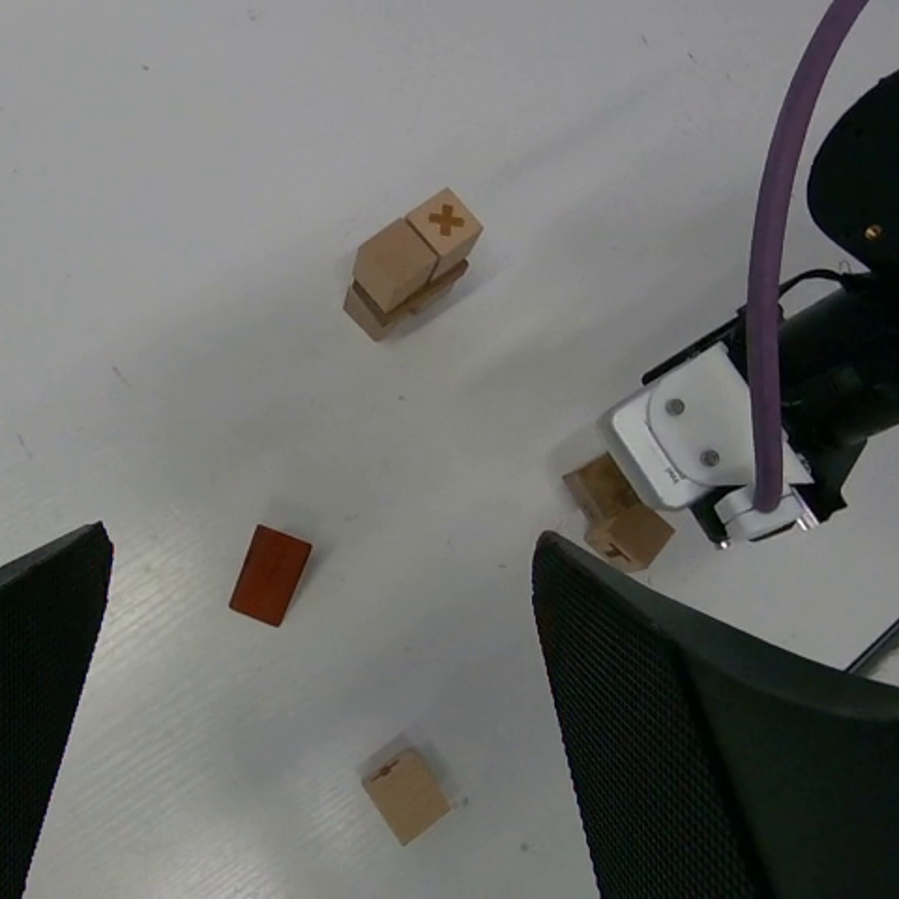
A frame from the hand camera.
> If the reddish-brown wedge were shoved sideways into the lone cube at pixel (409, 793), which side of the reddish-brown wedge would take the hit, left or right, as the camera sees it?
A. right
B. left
A. right
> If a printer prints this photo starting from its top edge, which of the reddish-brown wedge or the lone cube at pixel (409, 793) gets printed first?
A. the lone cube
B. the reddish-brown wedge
B. the reddish-brown wedge
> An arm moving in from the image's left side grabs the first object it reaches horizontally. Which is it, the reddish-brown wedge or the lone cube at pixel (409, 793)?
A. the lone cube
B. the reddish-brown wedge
B. the reddish-brown wedge
